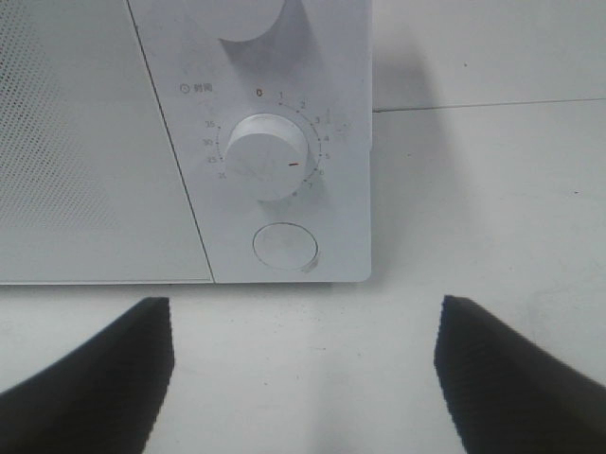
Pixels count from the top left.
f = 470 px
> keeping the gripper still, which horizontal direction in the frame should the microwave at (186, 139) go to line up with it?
Right.
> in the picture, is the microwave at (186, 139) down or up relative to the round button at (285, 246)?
Up.
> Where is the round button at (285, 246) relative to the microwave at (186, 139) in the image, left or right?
Right.
